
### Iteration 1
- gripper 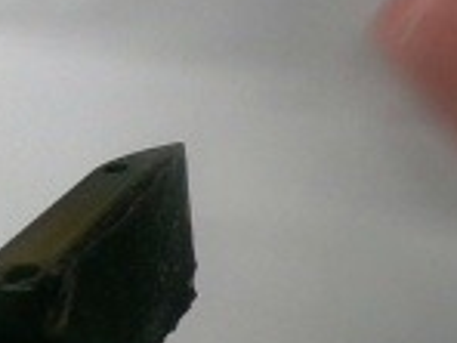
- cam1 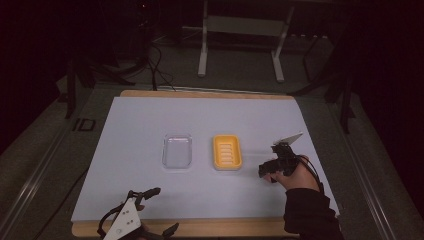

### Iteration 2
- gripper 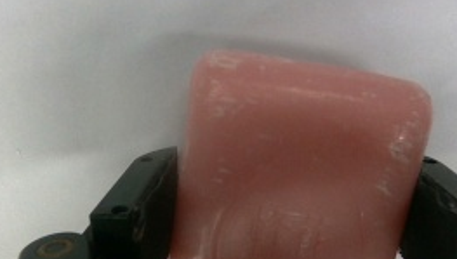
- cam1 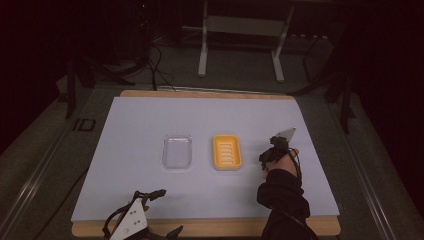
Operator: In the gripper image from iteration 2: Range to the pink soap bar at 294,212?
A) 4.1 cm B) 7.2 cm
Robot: B
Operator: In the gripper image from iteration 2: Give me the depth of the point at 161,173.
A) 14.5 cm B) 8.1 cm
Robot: B
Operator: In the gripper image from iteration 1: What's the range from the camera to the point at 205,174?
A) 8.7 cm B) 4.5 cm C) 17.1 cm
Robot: C
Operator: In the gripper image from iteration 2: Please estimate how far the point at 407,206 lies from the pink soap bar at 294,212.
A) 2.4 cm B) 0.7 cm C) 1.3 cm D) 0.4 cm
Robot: A
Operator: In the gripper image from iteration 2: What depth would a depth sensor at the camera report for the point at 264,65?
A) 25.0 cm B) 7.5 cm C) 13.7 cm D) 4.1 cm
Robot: B
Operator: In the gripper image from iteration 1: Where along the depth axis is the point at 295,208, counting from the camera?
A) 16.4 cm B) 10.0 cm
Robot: A
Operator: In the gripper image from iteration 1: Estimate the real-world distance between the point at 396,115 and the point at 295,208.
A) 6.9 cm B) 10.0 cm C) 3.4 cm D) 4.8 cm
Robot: C
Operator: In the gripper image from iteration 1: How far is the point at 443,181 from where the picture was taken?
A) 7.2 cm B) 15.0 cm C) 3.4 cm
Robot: B
